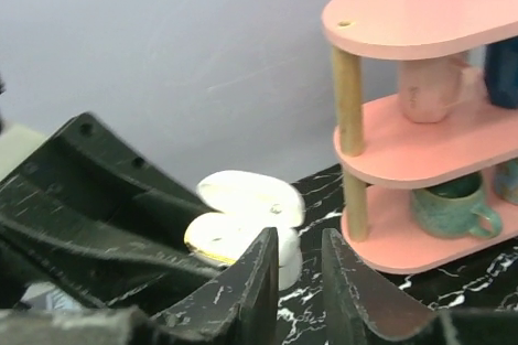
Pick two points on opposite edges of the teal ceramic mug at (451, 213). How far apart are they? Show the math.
Real size ≈ 9.6 cm
Opposite edges: (418, 223), (485, 204)
Size in pixels = √((485 − 418)² + (223 − 204)²) = 70 px
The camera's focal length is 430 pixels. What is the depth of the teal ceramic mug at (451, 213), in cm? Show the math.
Distance = focal length × real size ÷ size in pixels = 430 × 9.6 ÷ 70 = 59.0 cm
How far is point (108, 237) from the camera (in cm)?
20.2
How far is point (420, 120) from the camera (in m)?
0.563
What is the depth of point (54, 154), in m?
0.222
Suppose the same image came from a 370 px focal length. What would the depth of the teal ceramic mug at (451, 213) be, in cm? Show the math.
Distance = focal length × real size ÷ size in pixels = 370 × 9.6 ÷ 70 = 50.7 cm
